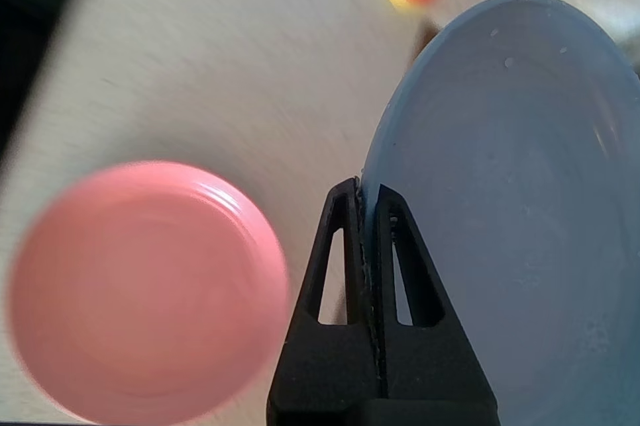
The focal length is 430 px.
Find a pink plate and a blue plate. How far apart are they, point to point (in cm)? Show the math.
Pink plate: at (148, 287), depth ≈ 34.4 cm
Blue plate: at (519, 153), depth ≈ 18.9 cm
Gap in the image plane ≈ 23.8 cm
Depth gap = 34.4 - 18.9 = 15.5 cm
Total distance = √(gap in the image plane² + depth gap²) = √(23.8² + 15.5²) = 28.4 cm
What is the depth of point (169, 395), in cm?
33.7
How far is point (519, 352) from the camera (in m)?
0.188
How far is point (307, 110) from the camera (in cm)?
40.3
